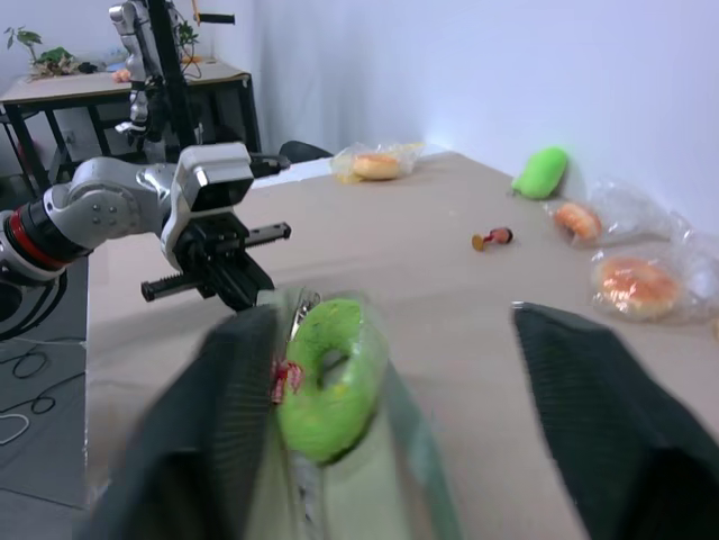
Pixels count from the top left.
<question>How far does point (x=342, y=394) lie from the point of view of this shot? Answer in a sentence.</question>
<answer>The estimated depth of point (x=342, y=394) from the camera is 22.4 centimetres.</answer>
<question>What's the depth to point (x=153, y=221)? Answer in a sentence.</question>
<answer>The distance from the camera to point (x=153, y=221) comes out to 38.5 centimetres.</answer>
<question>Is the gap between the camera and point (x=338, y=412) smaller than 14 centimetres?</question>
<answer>no</answer>
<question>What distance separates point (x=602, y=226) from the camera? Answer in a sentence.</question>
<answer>From the lens, point (x=602, y=226) is about 63.0 centimetres away.</answer>
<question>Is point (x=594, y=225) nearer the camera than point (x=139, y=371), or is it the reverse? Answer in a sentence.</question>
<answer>Checking point (x=594, y=225) against point (x=139, y=371), the one with less depth is point (x=139, y=371).</answer>
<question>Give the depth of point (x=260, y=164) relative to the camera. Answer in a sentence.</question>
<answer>Looking through the camera, point (x=260, y=164) is about 35.2 centimetres away.</answer>
